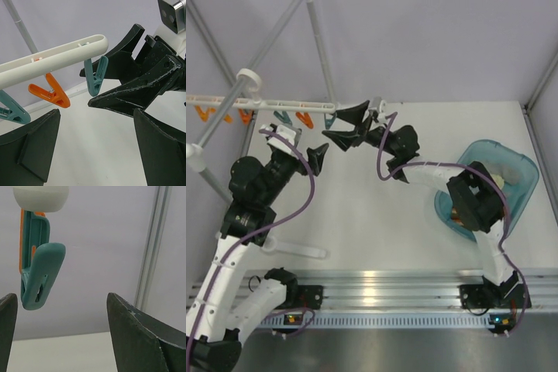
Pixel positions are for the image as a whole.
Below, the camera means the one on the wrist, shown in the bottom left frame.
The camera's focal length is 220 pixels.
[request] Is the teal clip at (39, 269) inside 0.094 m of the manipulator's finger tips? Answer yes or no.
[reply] yes
